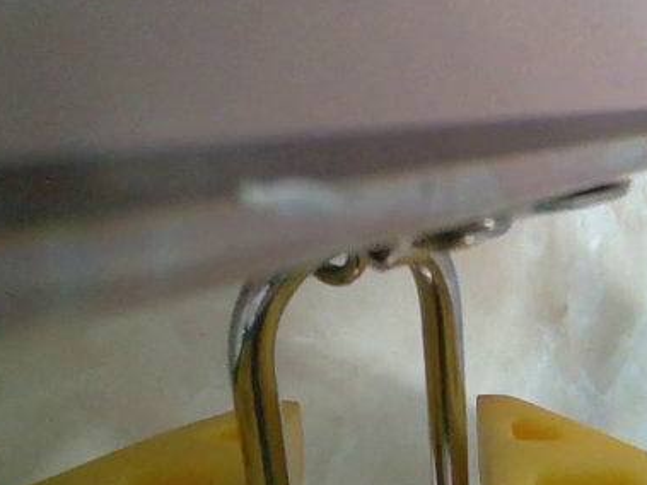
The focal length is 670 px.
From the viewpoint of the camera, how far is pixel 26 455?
0.100 meters

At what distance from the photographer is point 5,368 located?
0.097 m

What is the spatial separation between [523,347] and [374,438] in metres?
0.064

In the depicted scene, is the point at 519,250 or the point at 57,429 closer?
the point at 57,429

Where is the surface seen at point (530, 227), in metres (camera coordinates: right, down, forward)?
(0.061, -0.004, 0.194)

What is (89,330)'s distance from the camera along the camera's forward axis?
10.5 centimetres

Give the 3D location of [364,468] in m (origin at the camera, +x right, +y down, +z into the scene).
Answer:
(0.009, 0.048, 0.149)

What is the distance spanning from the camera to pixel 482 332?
0.585 feet

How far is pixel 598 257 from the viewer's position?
226 millimetres

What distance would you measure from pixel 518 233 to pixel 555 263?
0.082 feet

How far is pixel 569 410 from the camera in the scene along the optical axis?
0.215 metres

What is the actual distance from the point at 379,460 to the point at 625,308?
138 millimetres

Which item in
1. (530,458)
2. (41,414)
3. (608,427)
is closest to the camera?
(530,458)

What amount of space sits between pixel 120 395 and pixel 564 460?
6.8 centimetres

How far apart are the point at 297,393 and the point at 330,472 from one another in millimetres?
20

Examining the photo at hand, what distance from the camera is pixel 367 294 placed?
0.481 feet

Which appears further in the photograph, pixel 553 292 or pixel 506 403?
pixel 553 292

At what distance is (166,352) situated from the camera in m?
0.114

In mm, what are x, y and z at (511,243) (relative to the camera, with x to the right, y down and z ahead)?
(53, 0, 187)

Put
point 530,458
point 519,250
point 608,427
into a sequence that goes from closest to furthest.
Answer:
point 530,458 → point 519,250 → point 608,427

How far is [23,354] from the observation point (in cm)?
9.9

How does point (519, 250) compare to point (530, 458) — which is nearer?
point (530, 458)
